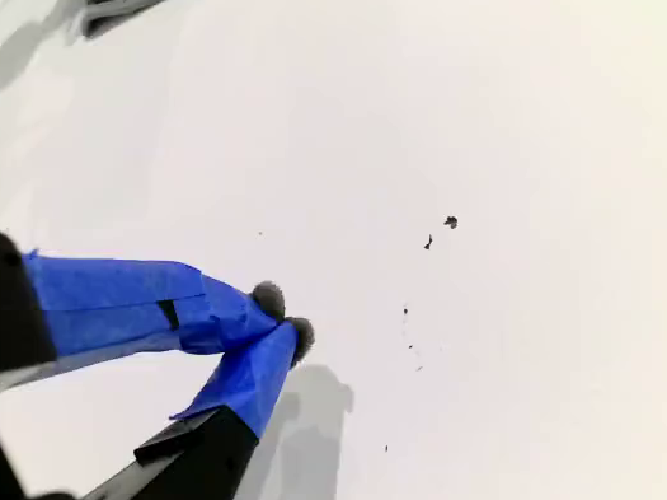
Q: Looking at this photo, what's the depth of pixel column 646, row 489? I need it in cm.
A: 11.6 centimeters
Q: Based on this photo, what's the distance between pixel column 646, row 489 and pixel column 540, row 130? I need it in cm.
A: 9.4 centimeters
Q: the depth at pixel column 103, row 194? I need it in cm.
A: 24.6 centimeters
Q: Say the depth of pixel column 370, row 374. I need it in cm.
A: 15.5 centimeters
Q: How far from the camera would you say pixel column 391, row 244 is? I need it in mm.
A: 169 millimeters
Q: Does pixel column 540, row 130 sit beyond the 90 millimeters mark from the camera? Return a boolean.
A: true
